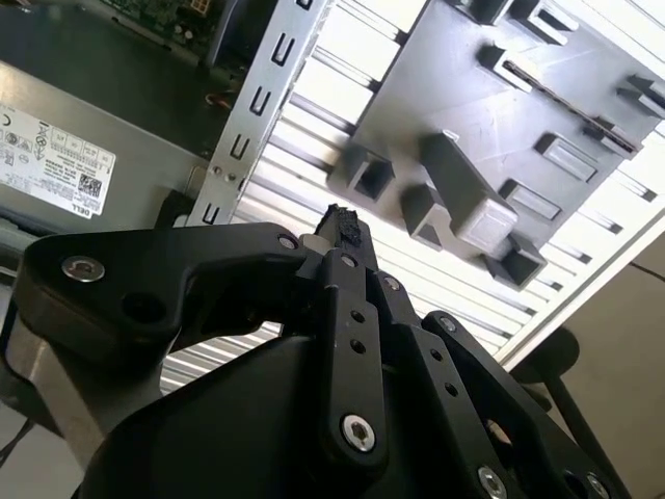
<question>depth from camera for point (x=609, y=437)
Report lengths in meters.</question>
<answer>Around 1.939 m.</answer>
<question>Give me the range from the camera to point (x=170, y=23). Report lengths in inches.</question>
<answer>Around 11.6 in.</answer>
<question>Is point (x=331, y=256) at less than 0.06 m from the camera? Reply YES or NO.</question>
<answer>NO.</answer>
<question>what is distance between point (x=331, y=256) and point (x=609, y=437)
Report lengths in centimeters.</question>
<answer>Around 242.5 cm.</answer>
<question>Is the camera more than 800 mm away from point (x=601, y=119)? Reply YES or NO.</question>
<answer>NO.</answer>
